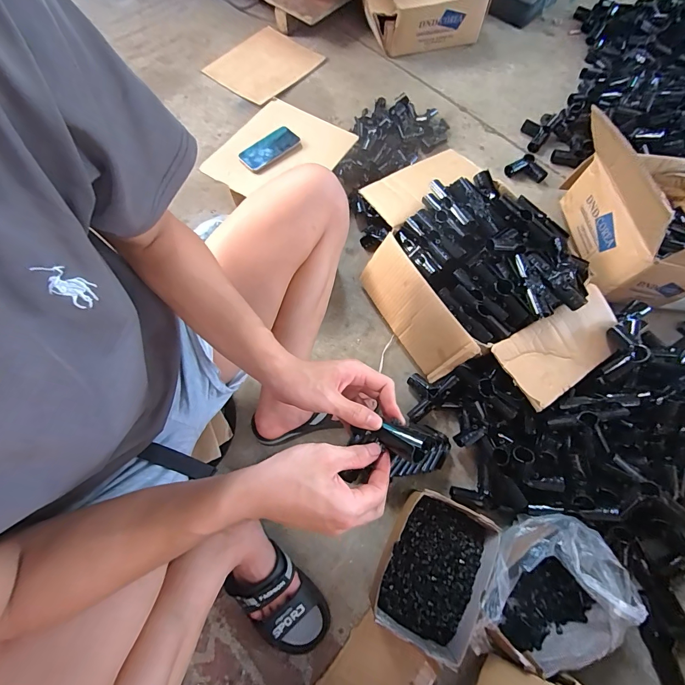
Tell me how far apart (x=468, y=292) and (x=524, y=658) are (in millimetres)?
582

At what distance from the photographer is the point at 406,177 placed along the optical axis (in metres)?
0.80

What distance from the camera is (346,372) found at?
1.258 feet

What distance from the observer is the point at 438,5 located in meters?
1.06

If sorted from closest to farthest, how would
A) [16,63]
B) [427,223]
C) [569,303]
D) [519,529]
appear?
[16,63] < [519,529] < [569,303] < [427,223]

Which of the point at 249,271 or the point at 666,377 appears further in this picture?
the point at 666,377

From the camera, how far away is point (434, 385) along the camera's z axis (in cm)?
70.7

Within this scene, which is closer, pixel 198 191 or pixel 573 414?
pixel 573 414

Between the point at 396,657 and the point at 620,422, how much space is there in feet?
1.90

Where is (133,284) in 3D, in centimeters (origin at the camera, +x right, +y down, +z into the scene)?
(-24.2, -6.8, 40.9)

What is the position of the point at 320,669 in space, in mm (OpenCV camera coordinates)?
(-37, 537, 581)

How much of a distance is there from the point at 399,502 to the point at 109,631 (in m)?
0.47

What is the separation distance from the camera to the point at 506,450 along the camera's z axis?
0.61 m

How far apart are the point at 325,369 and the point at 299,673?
1.846ft

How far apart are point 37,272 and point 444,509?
65.5cm

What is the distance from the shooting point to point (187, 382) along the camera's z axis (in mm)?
494

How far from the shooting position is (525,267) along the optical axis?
662 mm

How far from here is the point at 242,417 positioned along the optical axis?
0.72 metres

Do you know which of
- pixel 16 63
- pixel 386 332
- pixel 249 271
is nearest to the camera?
pixel 16 63

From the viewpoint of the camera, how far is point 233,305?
0.39m

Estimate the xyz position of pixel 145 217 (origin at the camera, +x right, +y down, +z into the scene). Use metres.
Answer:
(-0.178, -0.113, 0.319)

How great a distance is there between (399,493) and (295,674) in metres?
0.33

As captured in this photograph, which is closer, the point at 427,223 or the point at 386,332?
the point at 427,223
